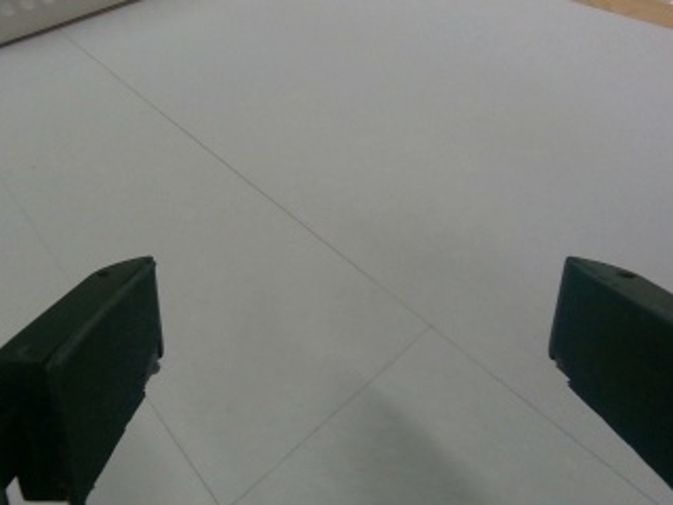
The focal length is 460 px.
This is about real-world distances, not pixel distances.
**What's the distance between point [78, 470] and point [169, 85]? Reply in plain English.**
The direct distance between point [78, 470] and point [169, 85] works out to 27.3 cm.

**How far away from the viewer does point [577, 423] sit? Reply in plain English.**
Along the camera's viewing axis, point [577, 423] is 14.9 cm out.

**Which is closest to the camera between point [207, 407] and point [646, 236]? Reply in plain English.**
In this photo, of point [207, 407] and point [646, 236], the one closer to the camera is point [207, 407].

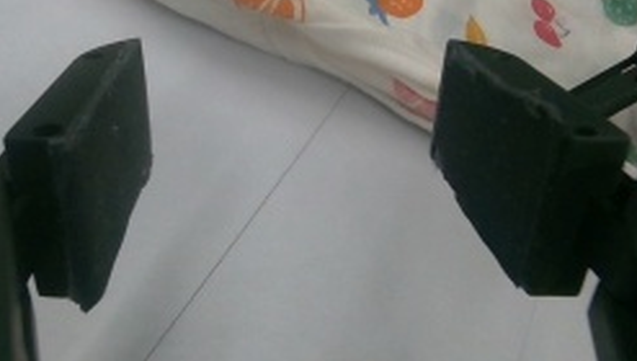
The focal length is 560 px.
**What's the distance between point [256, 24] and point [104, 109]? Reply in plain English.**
The direct distance between point [256, 24] and point [104, 109] works out to 12.1 cm.

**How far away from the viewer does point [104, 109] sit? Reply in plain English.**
Along the camera's viewing axis, point [104, 109] is 8.4 cm out.

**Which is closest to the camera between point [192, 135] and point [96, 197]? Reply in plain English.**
In this photo, of point [192, 135] and point [96, 197], the one closer to the camera is point [96, 197].

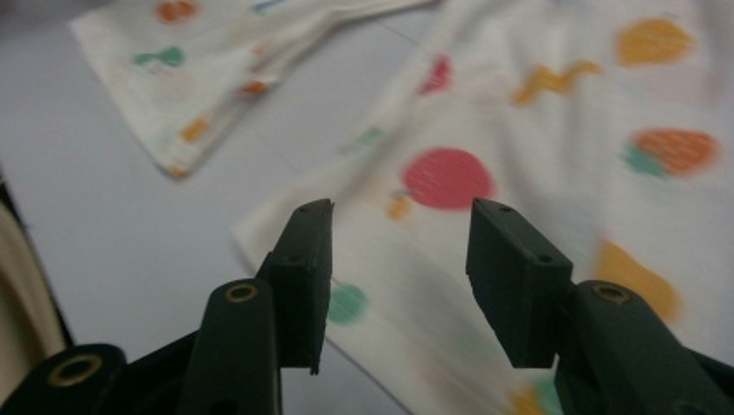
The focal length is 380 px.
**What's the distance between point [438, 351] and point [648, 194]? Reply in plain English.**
The direct distance between point [438, 351] and point [648, 194] works out to 9.8 cm.

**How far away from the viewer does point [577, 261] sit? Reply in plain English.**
Along the camera's viewing axis, point [577, 261] is 13.1 cm out.

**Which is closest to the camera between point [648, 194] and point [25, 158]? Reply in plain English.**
In this photo, of point [648, 194] and point [25, 158], the one closer to the camera is point [648, 194].

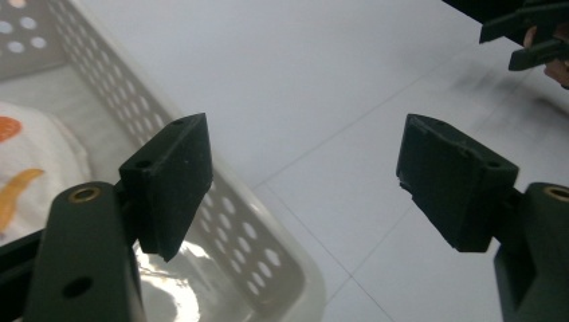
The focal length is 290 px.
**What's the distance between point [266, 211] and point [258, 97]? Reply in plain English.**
The direct distance between point [266, 211] and point [258, 97] works out to 18.4 cm.

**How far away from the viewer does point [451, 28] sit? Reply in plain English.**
Along the camera's viewing axis, point [451, 28] is 48.4 cm out.

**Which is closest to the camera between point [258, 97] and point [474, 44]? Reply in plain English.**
In this photo, of point [258, 97] and point [474, 44], the one closer to the camera is point [258, 97].

